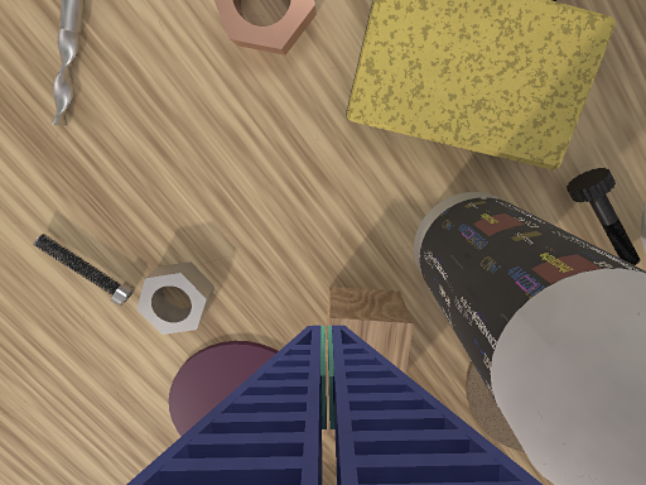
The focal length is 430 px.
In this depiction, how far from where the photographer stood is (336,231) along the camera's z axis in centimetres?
22.4

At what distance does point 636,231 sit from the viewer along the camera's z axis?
8.78 inches

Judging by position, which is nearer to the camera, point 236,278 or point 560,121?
point 560,121

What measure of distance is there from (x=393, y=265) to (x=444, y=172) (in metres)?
0.055

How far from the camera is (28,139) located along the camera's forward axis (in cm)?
21.1

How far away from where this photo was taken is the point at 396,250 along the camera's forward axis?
0.227 metres

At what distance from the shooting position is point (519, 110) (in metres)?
0.180

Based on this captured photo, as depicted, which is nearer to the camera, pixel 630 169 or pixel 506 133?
pixel 506 133

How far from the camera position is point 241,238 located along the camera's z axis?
22.5 cm

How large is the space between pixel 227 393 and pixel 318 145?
0.495 ft

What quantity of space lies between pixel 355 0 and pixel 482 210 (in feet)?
0.360

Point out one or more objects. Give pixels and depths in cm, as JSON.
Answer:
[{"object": "bolt", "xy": [85, 269], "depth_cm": 22.2}, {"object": "nut", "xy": [169, 312], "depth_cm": 23.0}, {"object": "sponge", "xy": [480, 73], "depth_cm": 17.6}, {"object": "bottle", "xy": [545, 334], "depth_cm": 10.2}]

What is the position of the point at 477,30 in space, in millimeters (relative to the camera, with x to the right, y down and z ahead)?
(62, -85, 171)

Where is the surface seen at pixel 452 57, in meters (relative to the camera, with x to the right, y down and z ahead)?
(0.053, -0.075, 0.174)

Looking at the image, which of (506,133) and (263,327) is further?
(263,327)

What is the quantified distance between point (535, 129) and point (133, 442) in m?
0.283

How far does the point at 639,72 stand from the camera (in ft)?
0.657

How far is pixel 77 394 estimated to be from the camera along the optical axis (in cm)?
25.5
